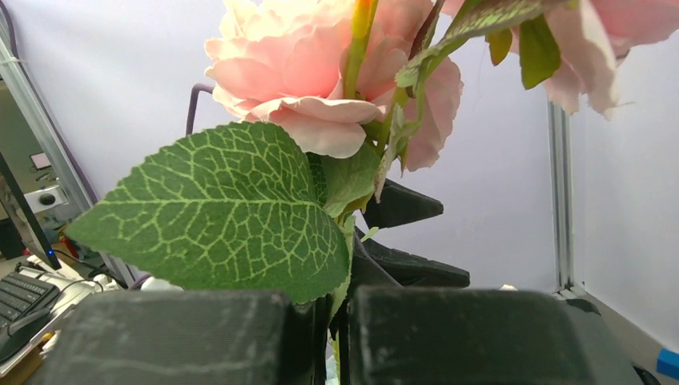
[request] What distance is point (634, 251) from the camera at?
Options: 16.8 inches | 28.1 inches | 78.6 inches | 47.0 inches
[reply] 28.1 inches
[request] What distance is point (52, 52) from the camera at?
Options: 11.9 inches | 16.9 inches | 23.8 inches | 8.4 inches
[reply] 23.8 inches
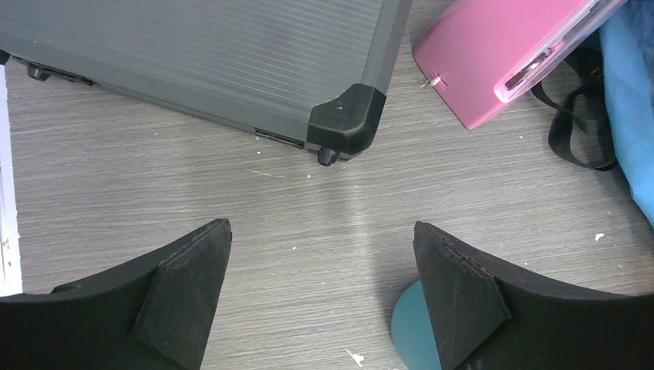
[request] What distance is point (533, 176) from the camera at?
Options: 20.3 inches | 9.1 inches | 30.3 inches | 13.6 inches
[reply] 13.6 inches
[request] What distance is point (109, 352) from the camera at?
Options: 1.8 inches | 2.6 inches | 1.2 inches | 3.9 inches
[reply] 2.6 inches
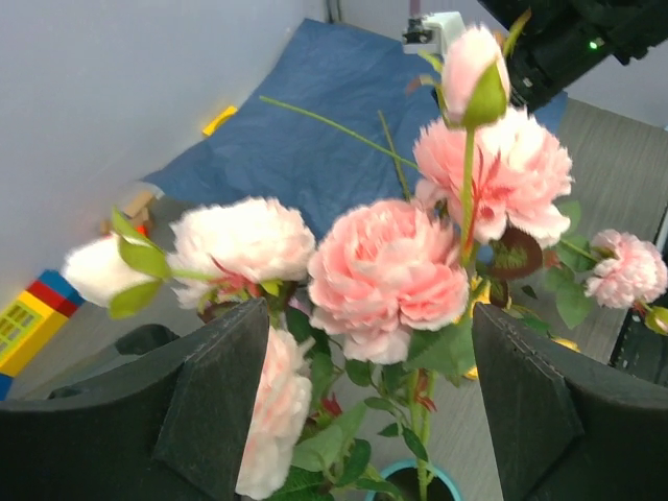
[request] What distance is point (296, 284) from the camera at?
Options: 18.5 inches | 9.1 inches | 37.3 inches
[reply] 9.1 inches
[request] What distance is point (488, 149) from the camera at?
Options: 6.5 inches | 3.9 inches
[reply] 6.5 inches
